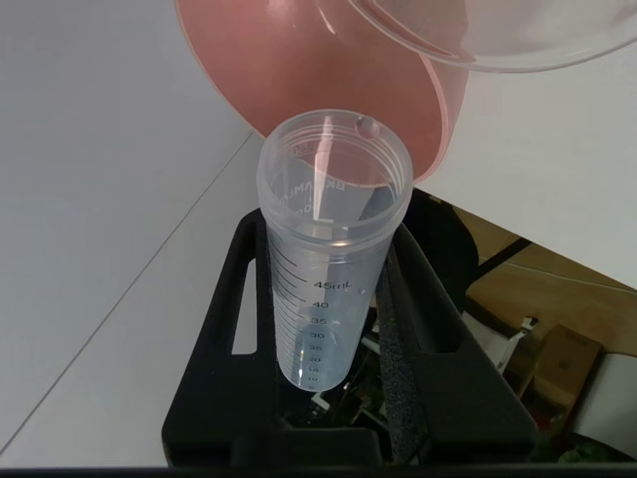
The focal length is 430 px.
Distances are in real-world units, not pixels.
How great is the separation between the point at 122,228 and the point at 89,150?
7.7cm

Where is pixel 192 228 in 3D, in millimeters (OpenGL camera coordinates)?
(-124, 10, -411)

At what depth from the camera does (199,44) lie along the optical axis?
0.756 ft

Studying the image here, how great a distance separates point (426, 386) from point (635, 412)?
2039 millimetres

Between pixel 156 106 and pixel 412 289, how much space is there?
0.908ft

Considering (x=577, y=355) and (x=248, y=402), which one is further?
(x=577, y=355)

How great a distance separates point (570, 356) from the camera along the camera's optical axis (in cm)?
182.6

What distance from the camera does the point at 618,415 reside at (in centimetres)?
166.0

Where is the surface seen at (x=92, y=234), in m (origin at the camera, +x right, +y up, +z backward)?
(-0.172, 0.004, -0.312)

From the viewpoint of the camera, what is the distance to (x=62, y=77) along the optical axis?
0.24m

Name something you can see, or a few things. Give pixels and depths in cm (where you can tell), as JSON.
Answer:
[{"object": "pink bowl", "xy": [330, 60], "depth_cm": 26.4}, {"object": "clear graduated test tube", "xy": [330, 265]}]

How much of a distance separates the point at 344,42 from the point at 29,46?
176 millimetres

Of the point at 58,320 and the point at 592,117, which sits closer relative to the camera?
the point at 592,117

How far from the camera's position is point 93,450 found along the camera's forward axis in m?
0.41

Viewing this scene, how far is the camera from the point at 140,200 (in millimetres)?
338

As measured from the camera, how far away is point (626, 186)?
0.828 feet

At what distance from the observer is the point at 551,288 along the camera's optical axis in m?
1.66

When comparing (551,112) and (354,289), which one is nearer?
(354,289)
